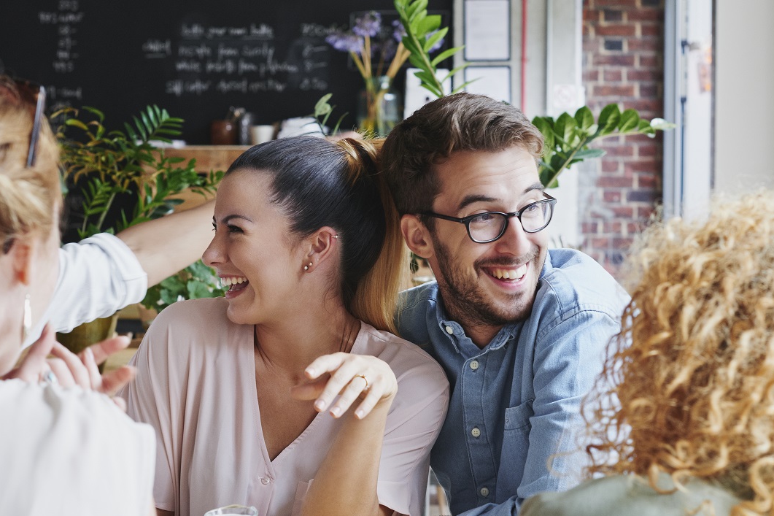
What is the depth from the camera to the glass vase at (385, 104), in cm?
477.3
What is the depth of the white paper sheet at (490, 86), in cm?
490.2
